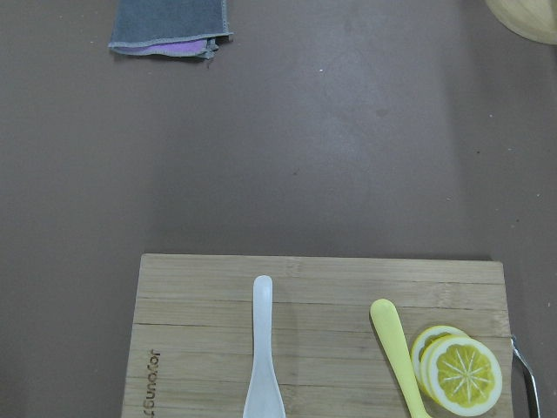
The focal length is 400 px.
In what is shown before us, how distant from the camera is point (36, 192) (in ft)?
1.370

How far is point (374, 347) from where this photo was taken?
13.51 inches

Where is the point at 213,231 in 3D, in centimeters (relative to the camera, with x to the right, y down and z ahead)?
(-6.5, 2.3, 39.6)

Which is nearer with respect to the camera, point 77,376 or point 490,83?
point 77,376

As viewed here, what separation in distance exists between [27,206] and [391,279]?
0.369 m

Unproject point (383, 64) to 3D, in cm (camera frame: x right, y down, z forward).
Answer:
(11.3, -15.6, 43.7)

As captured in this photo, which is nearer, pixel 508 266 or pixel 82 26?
pixel 508 266

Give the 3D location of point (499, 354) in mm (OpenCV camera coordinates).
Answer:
(184, 123, 336)

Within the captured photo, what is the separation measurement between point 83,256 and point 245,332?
180 millimetres

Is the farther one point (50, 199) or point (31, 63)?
point (31, 63)

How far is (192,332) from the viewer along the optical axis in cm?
35.5

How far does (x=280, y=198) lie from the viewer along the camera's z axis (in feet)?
1.318

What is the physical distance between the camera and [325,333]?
0.349 metres

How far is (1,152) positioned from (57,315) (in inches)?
7.52

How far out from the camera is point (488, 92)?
42.1cm

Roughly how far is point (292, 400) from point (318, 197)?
18.5cm

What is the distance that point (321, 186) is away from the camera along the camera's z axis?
0.403 m

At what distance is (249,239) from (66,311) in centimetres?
18.6

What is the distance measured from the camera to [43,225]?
0.407 meters

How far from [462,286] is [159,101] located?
356 mm

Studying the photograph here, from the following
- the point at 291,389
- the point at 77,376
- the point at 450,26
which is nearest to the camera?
the point at 291,389

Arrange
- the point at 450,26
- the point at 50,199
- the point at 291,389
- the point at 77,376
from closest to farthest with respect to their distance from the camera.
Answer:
1. the point at 291,389
2. the point at 77,376
3. the point at 50,199
4. the point at 450,26

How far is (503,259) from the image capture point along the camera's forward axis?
37.4 cm
